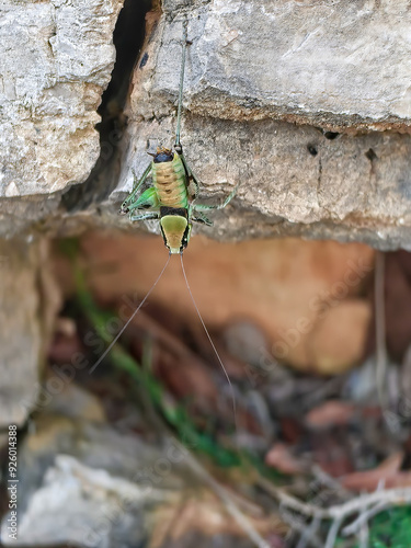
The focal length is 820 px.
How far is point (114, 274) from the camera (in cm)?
26.2
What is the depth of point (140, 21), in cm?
18.0
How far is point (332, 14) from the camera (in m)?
0.17
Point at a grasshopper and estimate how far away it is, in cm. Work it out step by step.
Location: (170, 187)
Edges: (170, 253), (185, 21)
Apparent span = sqrt((185 - 170)**2 + (253 - 21)**2) = 232 px
Physical span ~ 5.2 cm
Distance from the camera = focal length * physical span / apparent span = 820 * 5.2 / 232 = 18.4 cm
